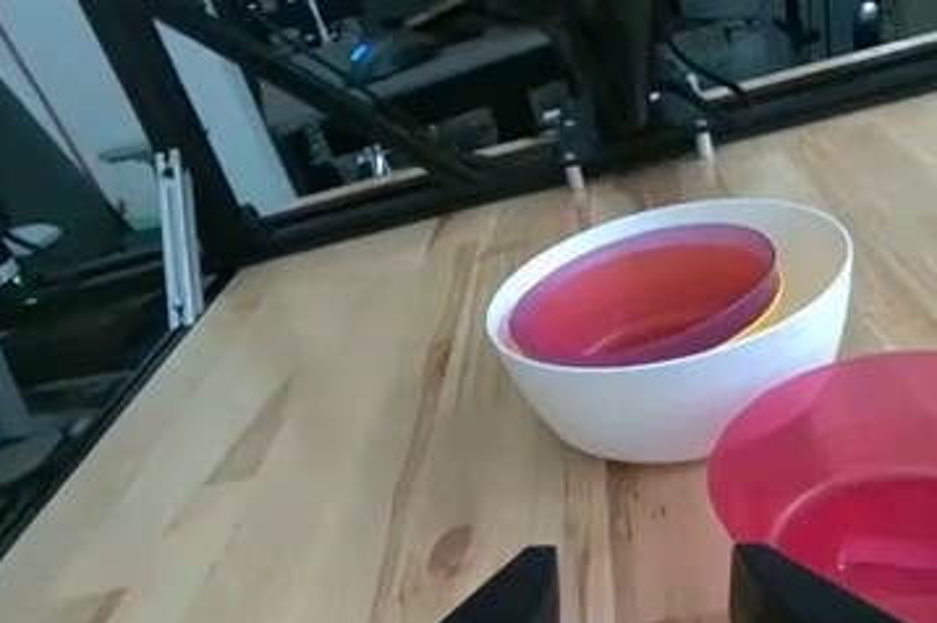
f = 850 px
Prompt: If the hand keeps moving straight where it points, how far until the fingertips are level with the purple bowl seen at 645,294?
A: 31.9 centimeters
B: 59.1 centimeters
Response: A

